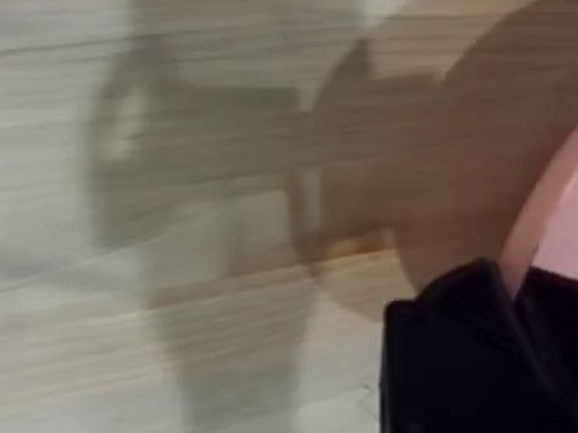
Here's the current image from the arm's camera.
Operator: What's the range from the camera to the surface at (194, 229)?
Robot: It's 0.240 metres away.
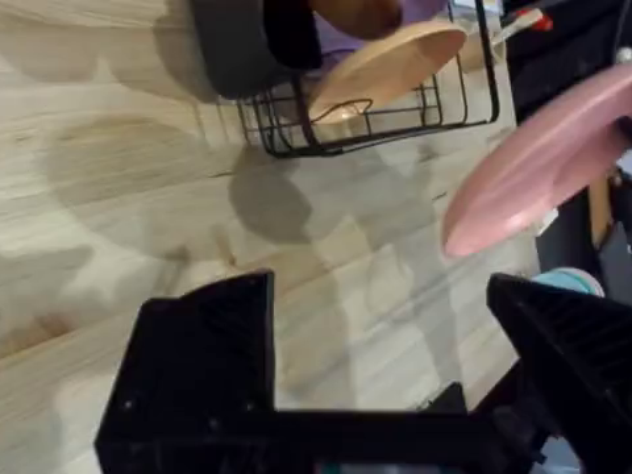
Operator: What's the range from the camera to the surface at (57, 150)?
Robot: It's 0.352 metres away.
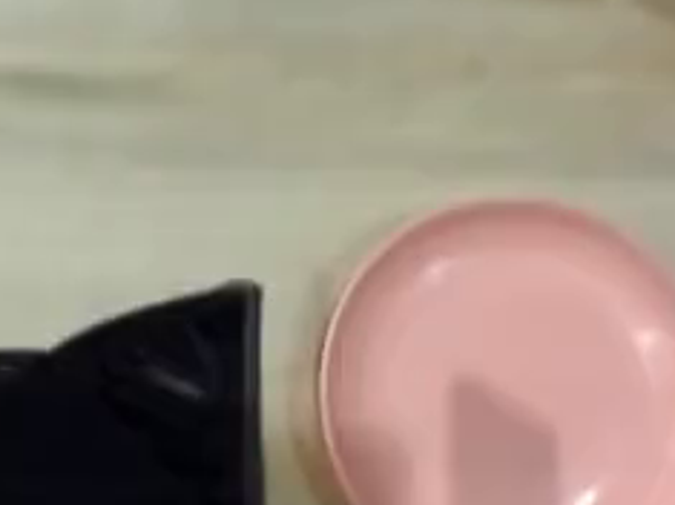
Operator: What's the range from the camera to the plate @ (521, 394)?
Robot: It's 0.472 metres away.
